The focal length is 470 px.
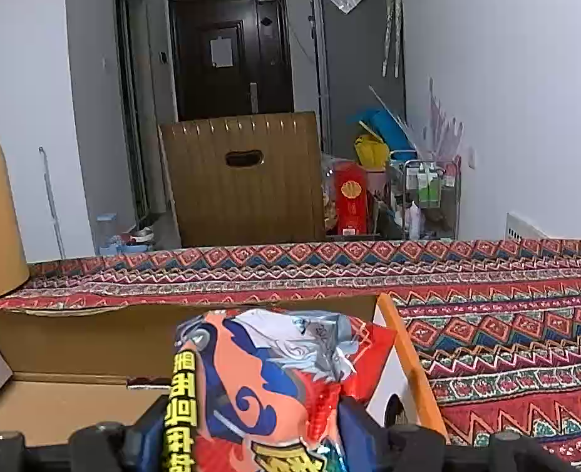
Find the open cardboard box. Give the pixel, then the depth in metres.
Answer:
[81, 333], 0.315 metres

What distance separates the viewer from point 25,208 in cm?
261.5

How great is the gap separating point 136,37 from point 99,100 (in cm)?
110.9

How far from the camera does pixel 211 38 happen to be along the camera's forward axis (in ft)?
14.43

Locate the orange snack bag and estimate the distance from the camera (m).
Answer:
(263,408), 0.113 m

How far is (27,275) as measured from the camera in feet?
1.85

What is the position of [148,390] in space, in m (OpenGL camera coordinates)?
(-0.104, -0.112, -0.316)

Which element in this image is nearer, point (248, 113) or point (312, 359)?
point (312, 359)

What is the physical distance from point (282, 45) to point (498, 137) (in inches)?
134.77

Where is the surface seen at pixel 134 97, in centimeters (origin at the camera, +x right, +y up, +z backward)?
(-123.8, 115.8, -354.1)

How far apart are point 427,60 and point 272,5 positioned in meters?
2.62

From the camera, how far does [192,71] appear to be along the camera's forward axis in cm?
449.6

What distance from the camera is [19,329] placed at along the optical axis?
0.32 m

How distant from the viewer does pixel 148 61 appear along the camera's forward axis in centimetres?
375.7

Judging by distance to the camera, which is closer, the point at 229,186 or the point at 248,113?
the point at 229,186

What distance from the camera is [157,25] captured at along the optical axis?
158.47 inches

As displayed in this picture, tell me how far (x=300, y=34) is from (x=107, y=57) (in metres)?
2.13

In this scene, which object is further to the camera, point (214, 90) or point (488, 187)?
point (214, 90)

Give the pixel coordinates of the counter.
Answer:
[570,345]

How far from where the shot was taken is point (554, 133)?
1.10 meters
